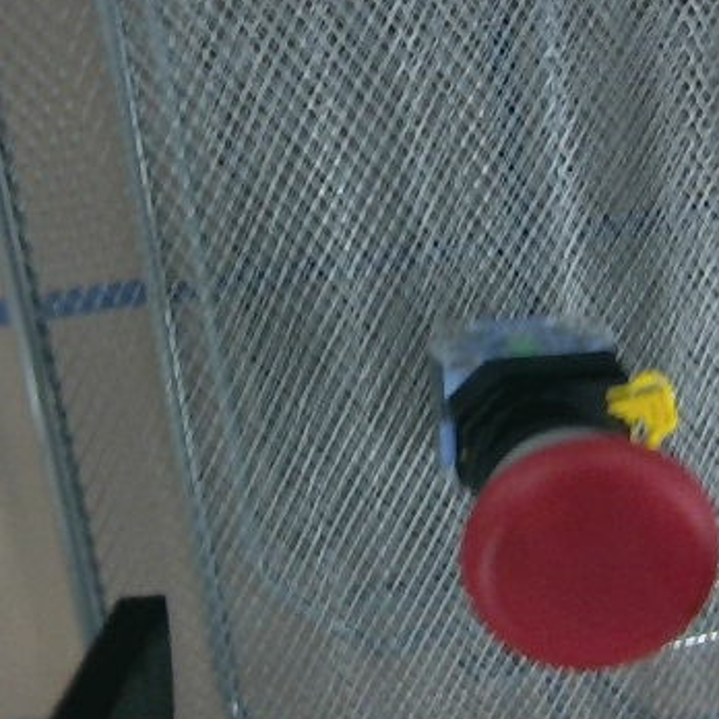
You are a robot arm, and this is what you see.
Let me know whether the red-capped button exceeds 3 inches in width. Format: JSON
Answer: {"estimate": false}
